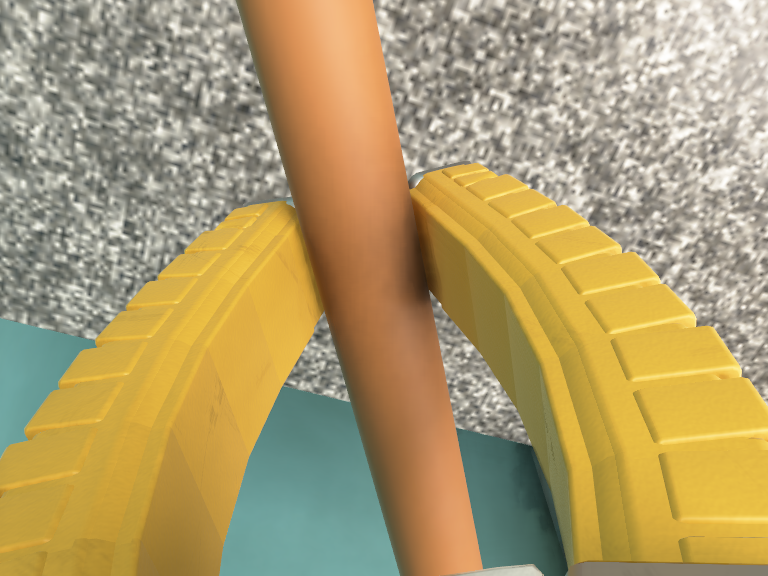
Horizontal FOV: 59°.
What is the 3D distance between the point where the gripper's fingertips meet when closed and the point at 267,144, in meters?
0.198

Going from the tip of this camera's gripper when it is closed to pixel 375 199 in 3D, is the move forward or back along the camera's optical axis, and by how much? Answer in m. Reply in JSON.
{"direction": "back", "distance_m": 0.028}

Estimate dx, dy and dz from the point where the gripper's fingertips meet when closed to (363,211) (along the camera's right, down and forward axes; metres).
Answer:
(0.000, -0.004, -0.027)

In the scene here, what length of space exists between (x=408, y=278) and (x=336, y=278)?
16 millimetres

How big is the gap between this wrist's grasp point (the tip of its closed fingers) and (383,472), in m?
0.062

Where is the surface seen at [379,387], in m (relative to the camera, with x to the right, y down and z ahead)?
(-0.001, 0.024, 0.163)

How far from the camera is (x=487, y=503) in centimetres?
130.4

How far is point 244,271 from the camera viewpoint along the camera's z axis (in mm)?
135

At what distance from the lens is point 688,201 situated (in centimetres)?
37.0

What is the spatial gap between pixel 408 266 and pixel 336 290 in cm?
1.7

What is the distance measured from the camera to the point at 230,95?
1.101 ft

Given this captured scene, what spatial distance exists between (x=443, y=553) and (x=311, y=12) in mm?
146

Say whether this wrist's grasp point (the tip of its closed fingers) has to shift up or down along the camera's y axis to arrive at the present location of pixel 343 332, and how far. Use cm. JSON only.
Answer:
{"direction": "down", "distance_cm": 2.2}

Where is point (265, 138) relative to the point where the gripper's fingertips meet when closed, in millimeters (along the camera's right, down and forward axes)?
(-56, -64, 178)

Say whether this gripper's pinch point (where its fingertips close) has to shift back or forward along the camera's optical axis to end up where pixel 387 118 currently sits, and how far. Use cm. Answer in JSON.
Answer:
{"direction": "back", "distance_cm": 3.0}

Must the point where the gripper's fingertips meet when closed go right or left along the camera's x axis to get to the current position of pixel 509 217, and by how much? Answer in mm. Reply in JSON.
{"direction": "right", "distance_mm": 28}

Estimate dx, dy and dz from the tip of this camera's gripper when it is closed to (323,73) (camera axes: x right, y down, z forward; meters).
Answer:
(-0.007, -0.028, -0.041)

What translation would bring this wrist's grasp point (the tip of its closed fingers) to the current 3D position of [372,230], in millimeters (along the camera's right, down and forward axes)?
(2, 0, -25)

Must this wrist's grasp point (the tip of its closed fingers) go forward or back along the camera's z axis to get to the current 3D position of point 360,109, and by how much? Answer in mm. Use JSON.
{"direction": "back", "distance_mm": 36}

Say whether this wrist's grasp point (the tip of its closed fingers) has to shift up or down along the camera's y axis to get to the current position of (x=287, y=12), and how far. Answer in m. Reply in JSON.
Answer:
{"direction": "up", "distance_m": 0.038}
